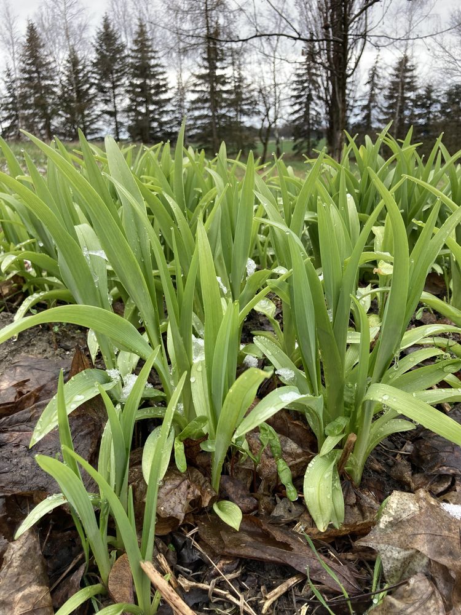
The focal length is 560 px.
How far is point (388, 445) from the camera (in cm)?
45.5
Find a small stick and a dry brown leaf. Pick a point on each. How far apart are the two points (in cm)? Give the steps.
Small stick: at (346, 452), depth: about 38.4 cm
Dry brown leaf: at (271, 548), depth: about 35.9 cm
Gap across the image: about 7.6 cm
Depth gap = 38.4 - 35.9 = 2.5 cm
Distance = sqrt(gap across the image^2 + depth gap^2) = sqrt(7.6^2 + 2.5^2) = 8.0 cm
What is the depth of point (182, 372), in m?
0.423
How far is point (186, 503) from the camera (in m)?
0.372
